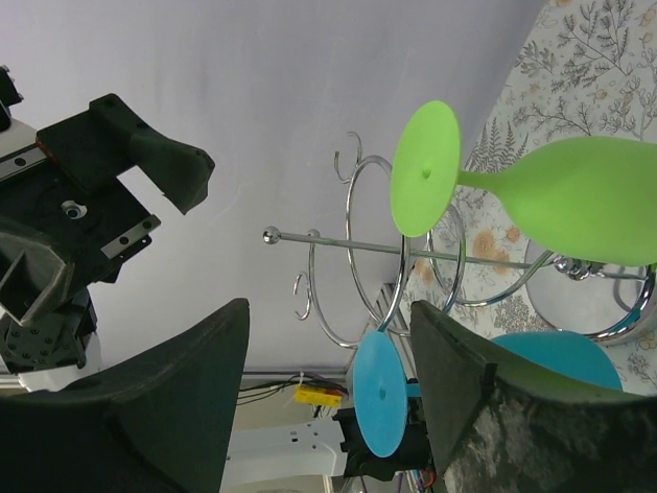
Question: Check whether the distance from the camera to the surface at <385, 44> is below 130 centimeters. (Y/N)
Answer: Y.

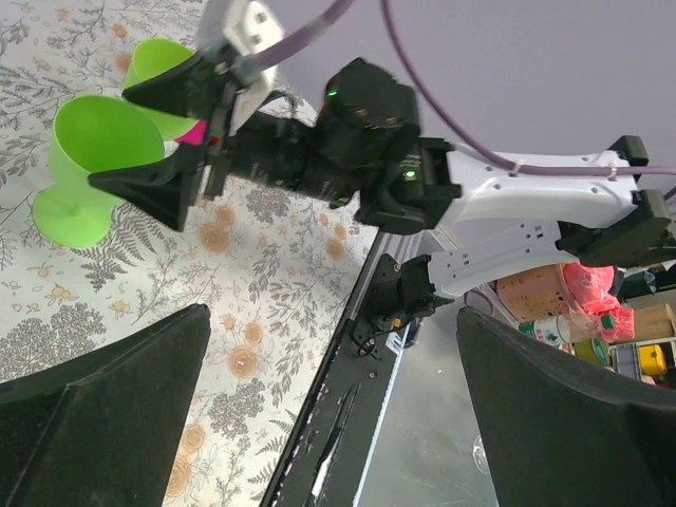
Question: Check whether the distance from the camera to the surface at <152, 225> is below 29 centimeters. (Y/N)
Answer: N.

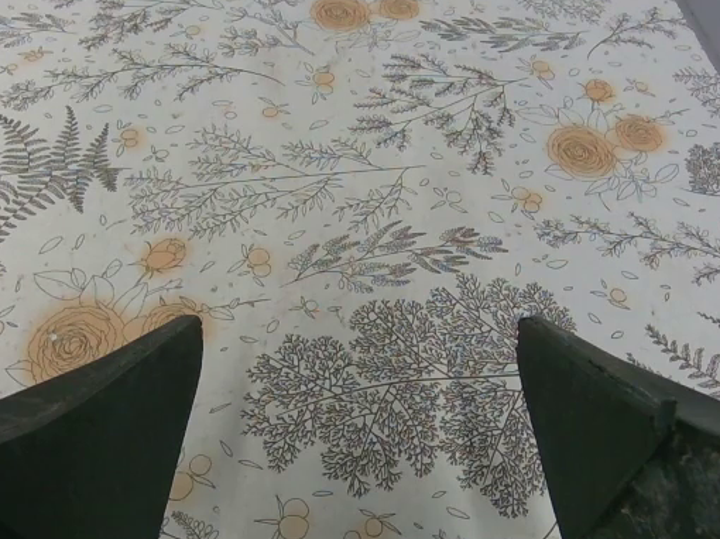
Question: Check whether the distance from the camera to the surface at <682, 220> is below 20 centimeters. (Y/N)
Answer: N.

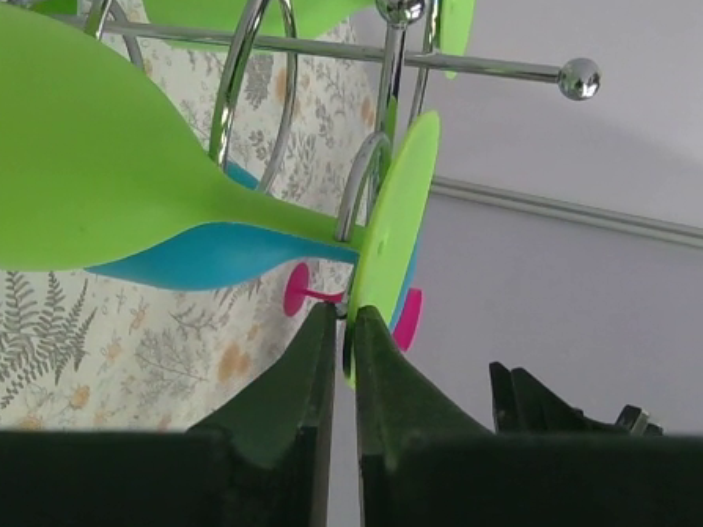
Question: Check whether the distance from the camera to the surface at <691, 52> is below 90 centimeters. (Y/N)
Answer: Y.

